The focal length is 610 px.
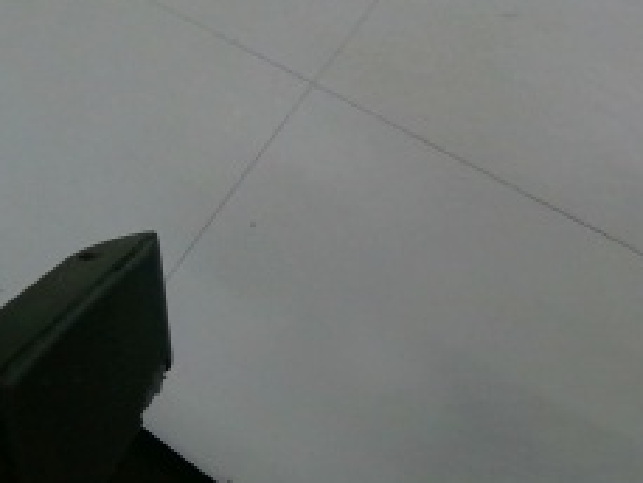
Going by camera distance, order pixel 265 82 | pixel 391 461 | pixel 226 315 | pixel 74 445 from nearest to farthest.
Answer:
pixel 74 445, pixel 391 461, pixel 226 315, pixel 265 82

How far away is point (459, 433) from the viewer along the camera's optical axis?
0.499 feet

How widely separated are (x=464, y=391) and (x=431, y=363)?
11 mm

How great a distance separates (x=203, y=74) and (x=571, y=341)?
13.9 cm

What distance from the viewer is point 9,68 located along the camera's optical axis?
0.216 m

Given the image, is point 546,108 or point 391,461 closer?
point 391,461

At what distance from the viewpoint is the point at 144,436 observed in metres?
0.167

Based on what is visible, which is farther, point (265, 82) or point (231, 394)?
point (265, 82)

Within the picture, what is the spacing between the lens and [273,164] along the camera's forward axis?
7.34 inches

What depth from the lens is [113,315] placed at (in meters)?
0.078

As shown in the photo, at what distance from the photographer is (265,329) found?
6.70 inches

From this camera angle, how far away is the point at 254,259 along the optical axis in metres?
0.177

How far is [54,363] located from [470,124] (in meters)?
0.142

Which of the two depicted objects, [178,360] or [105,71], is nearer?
[178,360]

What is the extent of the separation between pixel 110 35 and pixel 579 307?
6.85 inches

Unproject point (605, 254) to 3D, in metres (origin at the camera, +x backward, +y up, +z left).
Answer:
(-0.160, -0.004, -0.078)

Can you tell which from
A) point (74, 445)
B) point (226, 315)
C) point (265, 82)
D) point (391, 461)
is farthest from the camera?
point (265, 82)

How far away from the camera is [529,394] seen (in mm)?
152

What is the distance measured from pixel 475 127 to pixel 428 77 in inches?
0.91

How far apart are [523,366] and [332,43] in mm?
116

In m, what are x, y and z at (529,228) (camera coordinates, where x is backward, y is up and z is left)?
(-0.166, 0.004, -0.059)

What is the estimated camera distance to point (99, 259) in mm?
84

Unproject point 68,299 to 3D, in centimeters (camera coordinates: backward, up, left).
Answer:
(-7.4, -0.7, 2.9)
